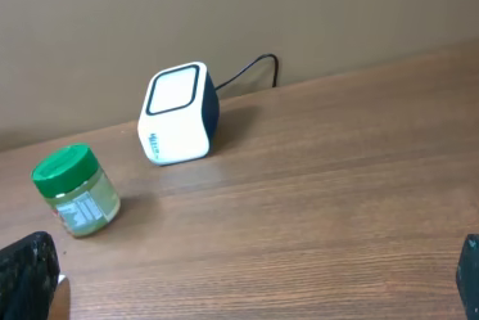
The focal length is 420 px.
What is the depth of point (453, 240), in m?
0.303
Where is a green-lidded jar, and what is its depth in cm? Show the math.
Pixel: (72, 183)
Edges: (54, 153), (102, 226)
Size in the image = sqrt((102 - 54)^2 + (226 - 153)^2) = 87 px
Real size ≈ 9.6 cm
Distance = focal length * real size / size in the image = 420 * 9.6 / 87 = 46.3 cm
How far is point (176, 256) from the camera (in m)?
0.380
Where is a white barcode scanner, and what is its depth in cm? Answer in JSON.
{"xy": [180, 107], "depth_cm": 52.3}
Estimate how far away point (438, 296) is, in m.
0.269
